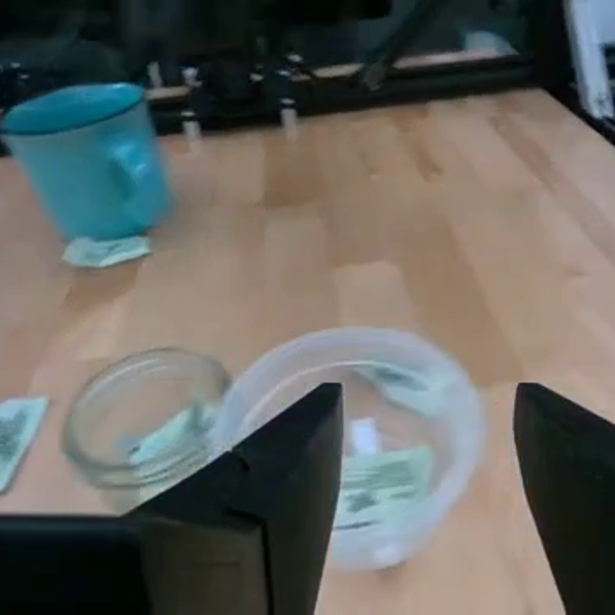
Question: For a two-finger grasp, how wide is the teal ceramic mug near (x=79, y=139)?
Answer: 3.7 in

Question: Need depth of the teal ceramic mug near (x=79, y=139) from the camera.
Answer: 15.0 in

